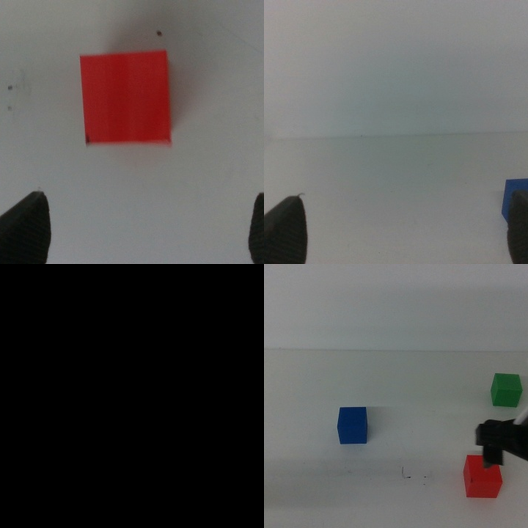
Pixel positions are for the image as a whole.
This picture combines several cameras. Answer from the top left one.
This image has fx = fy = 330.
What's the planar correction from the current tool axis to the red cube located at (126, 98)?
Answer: 0.9 cm left, 2.6 cm up
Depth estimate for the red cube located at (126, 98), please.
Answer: 18.4 cm
